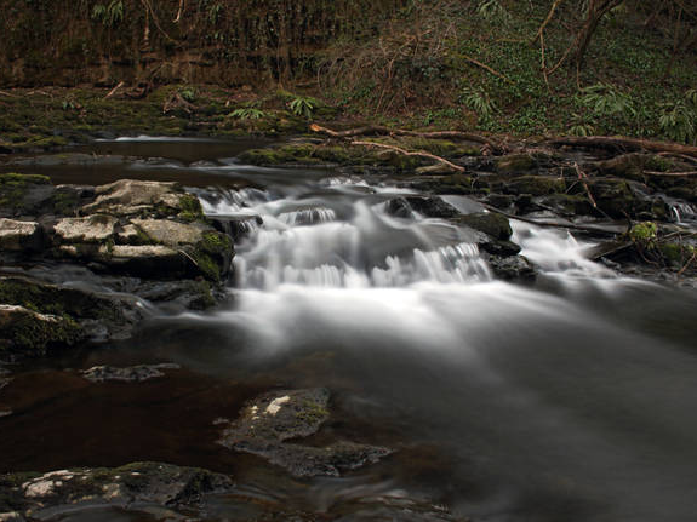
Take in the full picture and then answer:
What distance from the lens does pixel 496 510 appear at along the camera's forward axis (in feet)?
9.38

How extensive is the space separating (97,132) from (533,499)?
14.6 meters

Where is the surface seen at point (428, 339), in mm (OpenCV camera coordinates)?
(785, 773, 5379)

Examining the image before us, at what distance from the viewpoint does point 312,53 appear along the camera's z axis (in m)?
20.6

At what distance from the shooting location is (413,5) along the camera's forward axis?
2053 cm

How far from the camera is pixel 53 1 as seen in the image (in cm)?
1997

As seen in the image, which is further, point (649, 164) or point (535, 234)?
point (649, 164)

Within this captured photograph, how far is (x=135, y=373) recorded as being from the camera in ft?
13.0

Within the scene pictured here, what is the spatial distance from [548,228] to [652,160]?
14.8 feet

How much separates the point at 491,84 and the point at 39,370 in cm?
1630

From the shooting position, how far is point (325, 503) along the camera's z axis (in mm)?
2683

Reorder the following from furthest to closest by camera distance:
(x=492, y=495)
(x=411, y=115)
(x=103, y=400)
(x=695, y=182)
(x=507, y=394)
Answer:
(x=411, y=115)
(x=695, y=182)
(x=507, y=394)
(x=103, y=400)
(x=492, y=495)

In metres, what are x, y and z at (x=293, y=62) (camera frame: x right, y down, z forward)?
(-2.05, -7.47, 20.57)

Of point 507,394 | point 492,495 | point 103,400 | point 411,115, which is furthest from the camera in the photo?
point 411,115

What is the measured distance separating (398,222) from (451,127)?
8.49 meters

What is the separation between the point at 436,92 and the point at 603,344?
13.2m

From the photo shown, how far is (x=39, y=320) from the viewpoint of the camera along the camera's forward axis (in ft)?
13.9

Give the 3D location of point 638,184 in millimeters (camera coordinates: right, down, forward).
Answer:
(5365, -1414, 10178)

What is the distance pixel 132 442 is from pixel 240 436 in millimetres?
598

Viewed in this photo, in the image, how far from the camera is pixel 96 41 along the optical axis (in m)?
19.9

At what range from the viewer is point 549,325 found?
18.9 feet

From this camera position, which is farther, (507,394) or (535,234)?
(535,234)

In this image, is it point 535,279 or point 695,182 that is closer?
point 535,279
